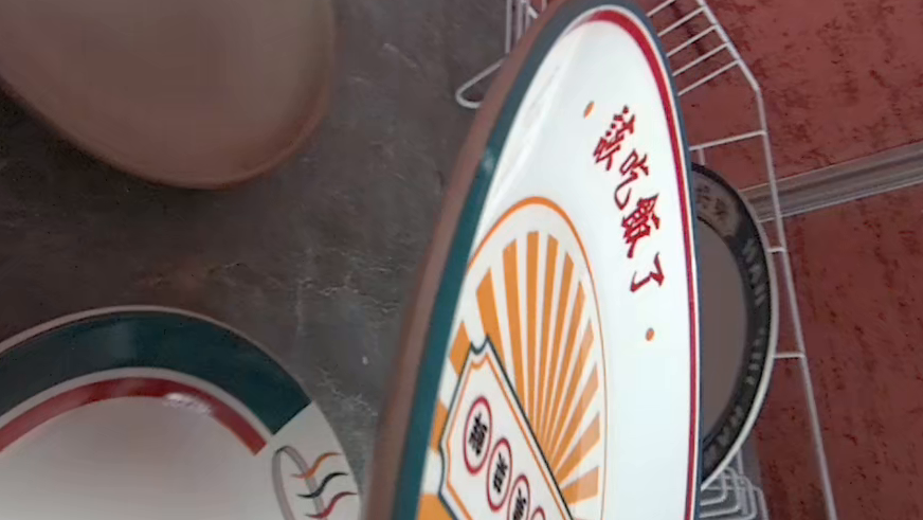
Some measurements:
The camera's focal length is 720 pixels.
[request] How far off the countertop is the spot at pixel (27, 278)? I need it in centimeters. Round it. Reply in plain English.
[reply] Measured up from the countertop, the spot at pixel (27, 278) is at 0 cm.
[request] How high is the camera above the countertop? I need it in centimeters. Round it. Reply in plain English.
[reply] The camera is 24 cm above the countertop.
